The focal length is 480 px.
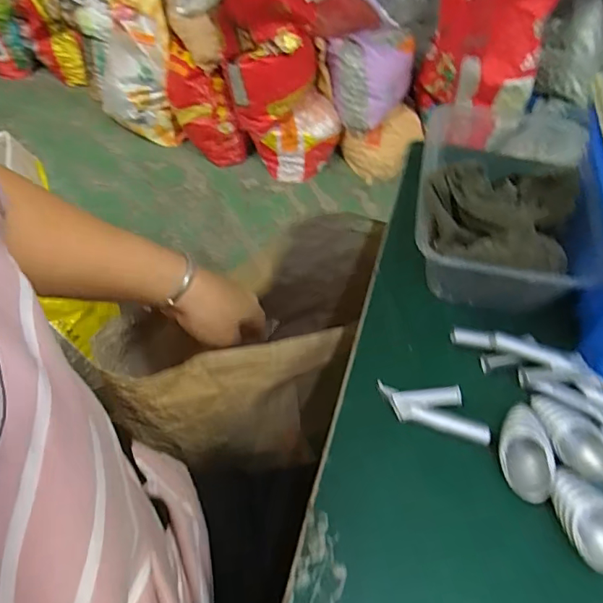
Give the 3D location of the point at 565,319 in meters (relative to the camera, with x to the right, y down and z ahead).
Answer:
(0.168, 0.012, 0.306)

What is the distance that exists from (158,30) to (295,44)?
55.2 centimetres

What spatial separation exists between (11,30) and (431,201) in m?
2.51

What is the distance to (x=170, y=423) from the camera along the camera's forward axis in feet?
1.43

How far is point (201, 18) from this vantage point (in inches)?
51.54

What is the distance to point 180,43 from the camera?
1.50 m

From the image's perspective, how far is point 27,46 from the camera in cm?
207.1

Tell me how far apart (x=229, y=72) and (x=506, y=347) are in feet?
4.51

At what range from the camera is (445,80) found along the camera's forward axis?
1.27 meters

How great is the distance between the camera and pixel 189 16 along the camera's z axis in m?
1.33

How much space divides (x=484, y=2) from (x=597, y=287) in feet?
3.64

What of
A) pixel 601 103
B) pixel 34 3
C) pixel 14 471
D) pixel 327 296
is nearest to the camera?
pixel 14 471

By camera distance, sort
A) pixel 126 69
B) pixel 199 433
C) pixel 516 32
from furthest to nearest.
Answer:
1. pixel 126 69
2. pixel 516 32
3. pixel 199 433

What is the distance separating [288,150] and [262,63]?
247 millimetres

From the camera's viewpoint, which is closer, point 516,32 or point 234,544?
point 234,544

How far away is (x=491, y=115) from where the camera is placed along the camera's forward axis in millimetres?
1367

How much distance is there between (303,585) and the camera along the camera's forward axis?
0.23 metres

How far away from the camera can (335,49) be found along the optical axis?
1.35m

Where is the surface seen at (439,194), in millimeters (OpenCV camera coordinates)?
(86, -66, 297)

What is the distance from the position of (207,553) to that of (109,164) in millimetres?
1649

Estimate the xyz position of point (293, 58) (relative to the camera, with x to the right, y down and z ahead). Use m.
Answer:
(-0.022, -0.686, 1.348)

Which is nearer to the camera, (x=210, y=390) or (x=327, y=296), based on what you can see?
(x=210, y=390)

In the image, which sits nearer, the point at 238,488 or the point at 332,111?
the point at 238,488
